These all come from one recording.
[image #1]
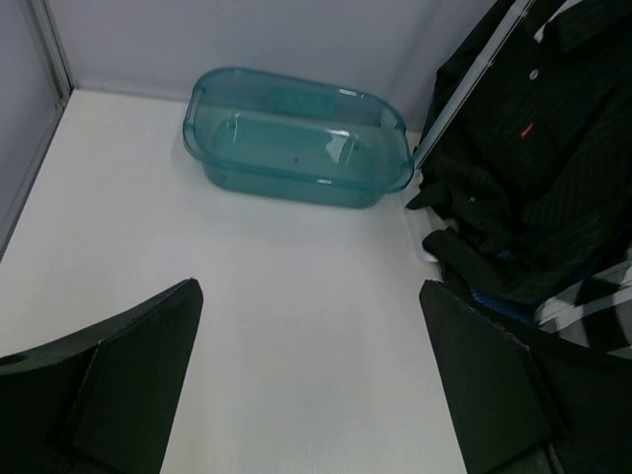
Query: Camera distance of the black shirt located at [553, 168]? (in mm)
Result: 538 mm
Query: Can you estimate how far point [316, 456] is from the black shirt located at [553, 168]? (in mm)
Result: 492 mm
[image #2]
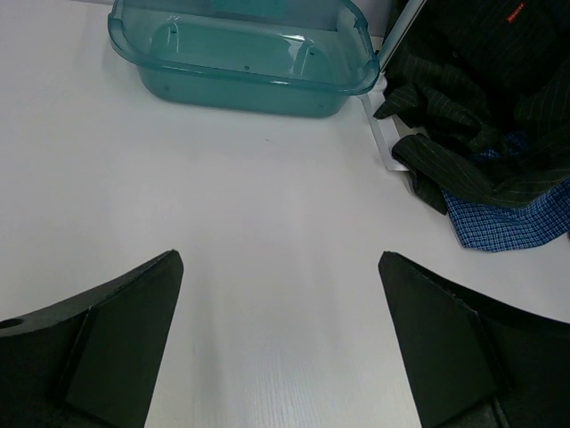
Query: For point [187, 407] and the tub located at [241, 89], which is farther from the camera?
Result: the tub located at [241, 89]
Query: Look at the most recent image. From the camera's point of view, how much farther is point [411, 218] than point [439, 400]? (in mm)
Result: 388 mm
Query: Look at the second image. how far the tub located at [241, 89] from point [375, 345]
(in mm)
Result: 353 mm
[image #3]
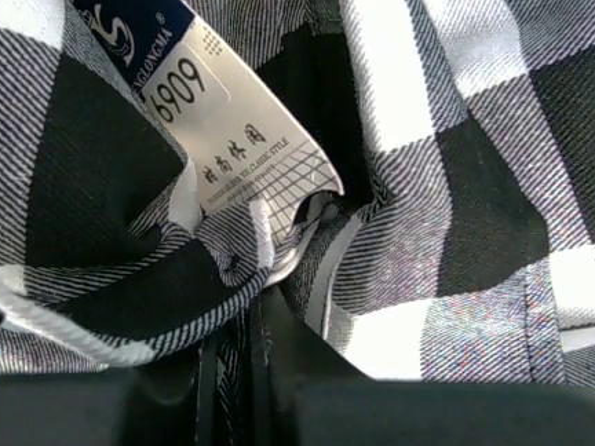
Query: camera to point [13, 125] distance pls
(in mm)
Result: 82 mm
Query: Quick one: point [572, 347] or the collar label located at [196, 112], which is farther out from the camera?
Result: point [572, 347]
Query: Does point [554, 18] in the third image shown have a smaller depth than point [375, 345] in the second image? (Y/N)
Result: Y
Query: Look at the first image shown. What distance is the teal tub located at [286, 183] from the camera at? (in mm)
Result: 576 mm
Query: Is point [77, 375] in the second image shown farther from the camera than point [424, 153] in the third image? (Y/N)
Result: N
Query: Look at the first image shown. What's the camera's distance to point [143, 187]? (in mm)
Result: 584 mm
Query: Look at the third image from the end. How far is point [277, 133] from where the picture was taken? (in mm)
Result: 725 mm
